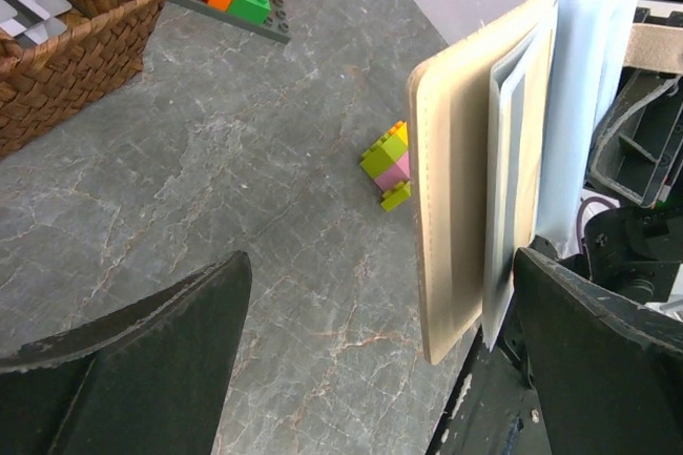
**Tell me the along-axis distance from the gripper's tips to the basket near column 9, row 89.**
0.075 m

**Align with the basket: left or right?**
left

